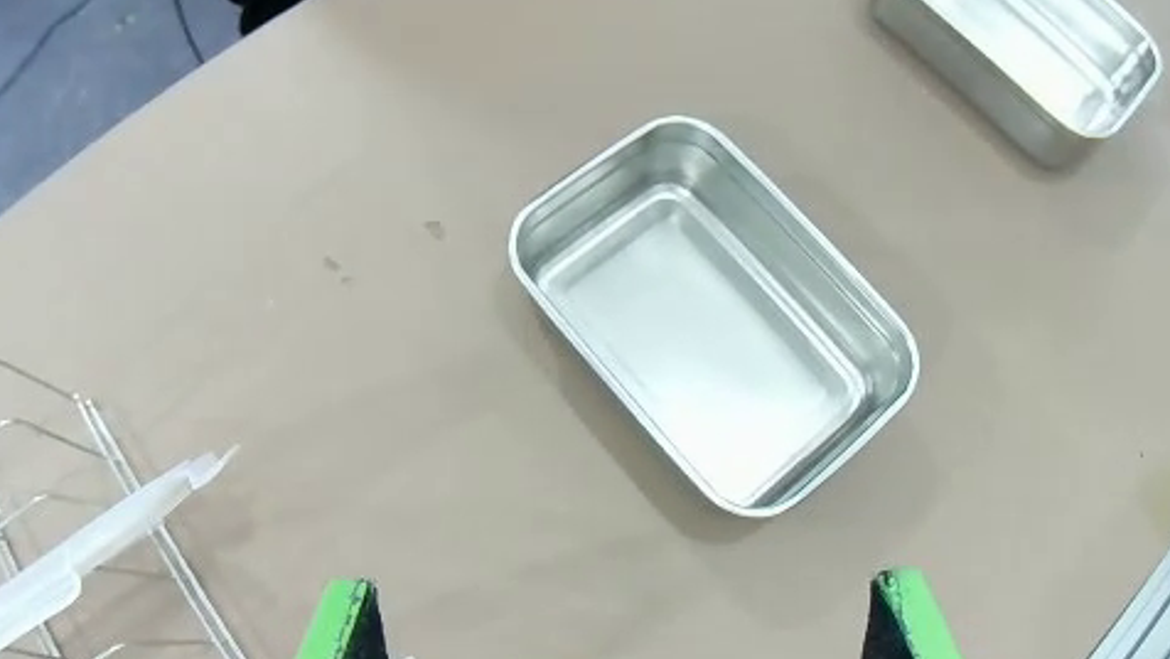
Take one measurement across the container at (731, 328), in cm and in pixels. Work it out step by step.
Real span ≈ 12.8 cm
Opposite edges: (618, 395), (810, 223)
Span in pixels = √((810 - 618)² + (395 - 223)²) = 258 px
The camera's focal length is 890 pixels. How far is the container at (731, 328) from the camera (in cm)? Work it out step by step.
Depth = focal length × real span / span in pixels = 890 × 12.8 / 258 = 44.2 cm
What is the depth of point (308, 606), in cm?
40.2
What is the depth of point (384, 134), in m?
0.49
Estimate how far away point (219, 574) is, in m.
0.40
